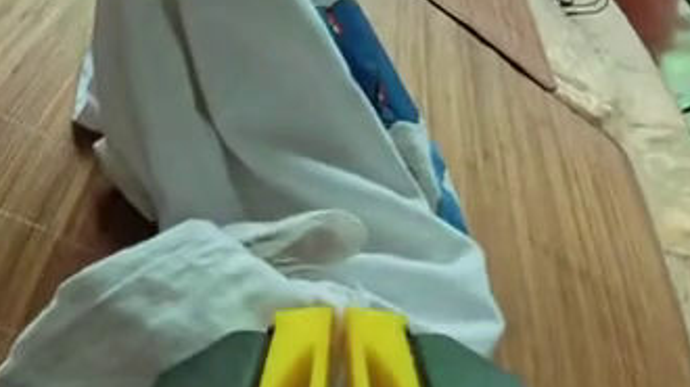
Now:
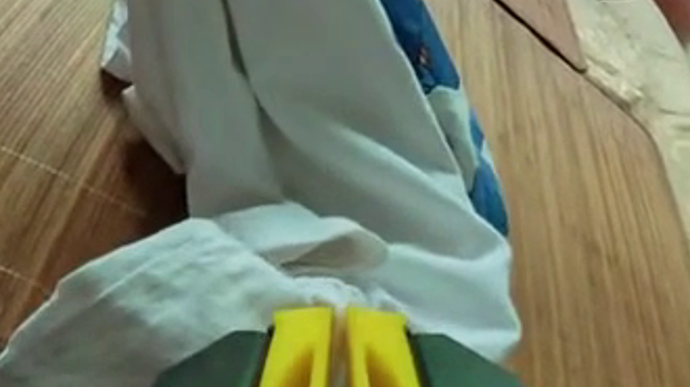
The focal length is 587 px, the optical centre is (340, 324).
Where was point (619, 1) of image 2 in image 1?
[588, 16]
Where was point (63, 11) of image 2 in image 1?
[35, 64]
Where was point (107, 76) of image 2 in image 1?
[79, 128]
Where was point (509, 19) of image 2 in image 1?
[476, 43]
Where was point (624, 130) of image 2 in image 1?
[595, 146]
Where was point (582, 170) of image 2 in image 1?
[552, 190]
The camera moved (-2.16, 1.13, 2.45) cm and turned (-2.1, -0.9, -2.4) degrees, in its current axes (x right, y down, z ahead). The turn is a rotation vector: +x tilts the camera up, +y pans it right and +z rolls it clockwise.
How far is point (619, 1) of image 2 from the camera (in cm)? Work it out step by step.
Match in image 1: (588, 16)
Lens distortion: too large to triangulate
Depth by eye ≈ 201.0 cm
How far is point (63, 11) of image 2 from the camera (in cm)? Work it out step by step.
Match in image 1: (35, 64)
Lens distortion: too large to triangulate
Depth by eye ≈ 54.3 cm
